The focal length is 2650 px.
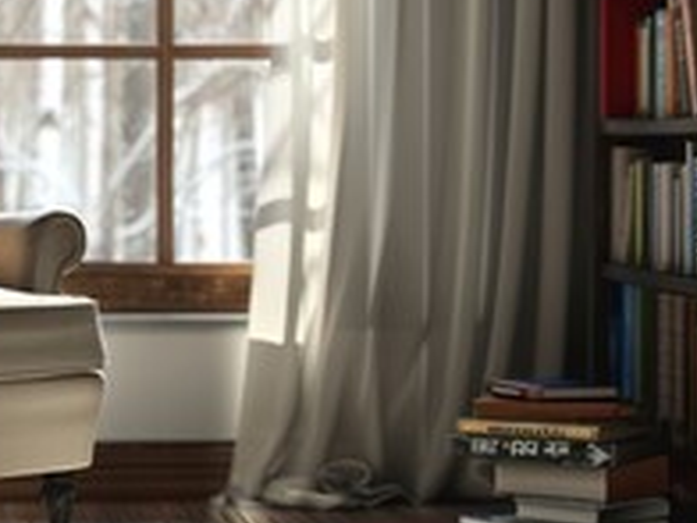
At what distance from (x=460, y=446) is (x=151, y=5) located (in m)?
1.13

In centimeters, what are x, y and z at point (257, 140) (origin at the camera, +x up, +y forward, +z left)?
(24, 532, 18)

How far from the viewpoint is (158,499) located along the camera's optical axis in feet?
16.9

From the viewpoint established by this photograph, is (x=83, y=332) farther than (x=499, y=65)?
No

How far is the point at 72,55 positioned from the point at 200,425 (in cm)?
78

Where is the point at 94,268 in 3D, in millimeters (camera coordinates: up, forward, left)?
(-15, 5261, 504)

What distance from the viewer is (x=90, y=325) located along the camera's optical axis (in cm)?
439

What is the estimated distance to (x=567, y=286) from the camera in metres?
5.18

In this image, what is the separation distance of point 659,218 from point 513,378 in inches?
18.9

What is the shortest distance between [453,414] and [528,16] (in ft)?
2.55

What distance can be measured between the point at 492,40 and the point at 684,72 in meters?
0.48

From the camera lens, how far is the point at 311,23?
508cm

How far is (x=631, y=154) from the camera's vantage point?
16.6 feet

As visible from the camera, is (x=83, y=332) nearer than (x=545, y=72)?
Yes

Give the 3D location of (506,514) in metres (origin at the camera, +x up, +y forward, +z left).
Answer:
(-0.47, 5.01, -0.29)

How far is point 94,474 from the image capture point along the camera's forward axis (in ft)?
16.9

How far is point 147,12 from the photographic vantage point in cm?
527

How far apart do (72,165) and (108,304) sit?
0.94 ft

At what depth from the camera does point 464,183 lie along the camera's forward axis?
5150 mm

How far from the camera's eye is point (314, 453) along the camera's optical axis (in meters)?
5.10
